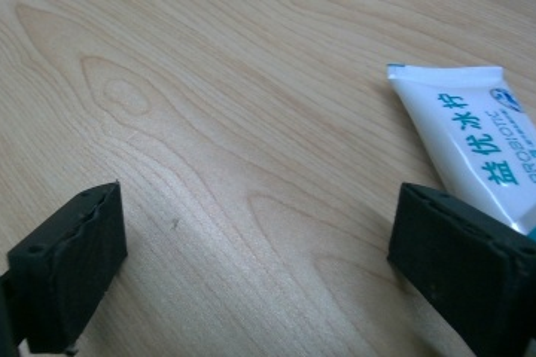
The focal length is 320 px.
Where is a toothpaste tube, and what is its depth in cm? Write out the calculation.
Location: (483, 140)
Endpoints: (436, 170), (529, 122)
Size in the image = √((529 - 436)² + (170 - 122)²) = 105 px
Real size ≈ 3.4 cm
Distance = focal length · real size / size in the image = 320 · 3.4 / 105 = 10.4 cm
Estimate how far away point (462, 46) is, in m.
0.144
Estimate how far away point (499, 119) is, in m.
0.104
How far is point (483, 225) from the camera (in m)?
0.064
